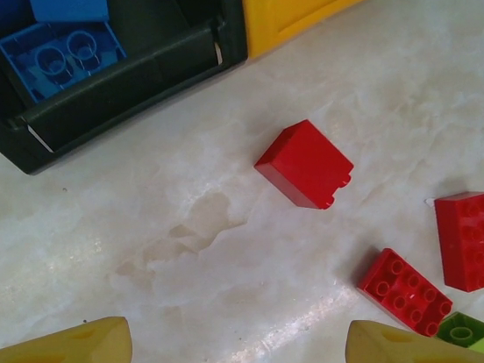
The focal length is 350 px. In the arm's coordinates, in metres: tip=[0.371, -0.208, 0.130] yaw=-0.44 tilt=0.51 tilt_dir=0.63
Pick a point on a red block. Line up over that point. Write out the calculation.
Red block: pixel (303, 164)
Where the gripper would land: (187, 266)
Offset right in the image ≈ 0.056 m
Offset up in the image ≈ 0.059 m
Image right, in the arm's axes = (cos(yaw), sin(yaw)) = (cos(-0.44), sin(-0.44)) = (0.905, -0.426)
Image up, in the arm's axes = (-sin(yaw), cos(yaw)) = (0.426, 0.905)
Move = offset right × image right + offset up × image up = 0.056 × (0.905, -0.426) + 0.059 × (0.426, 0.905) = (0.076, 0.030) m
Target = tip + move = (0.371, -0.208) + (0.076, 0.030) = (0.447, -0.178) m
Length of the move = √(0.076² + 0.030²) = 0.082 m
Lined up before moving (within 0.02 m)? 0.082 ≥ 0.02, so no
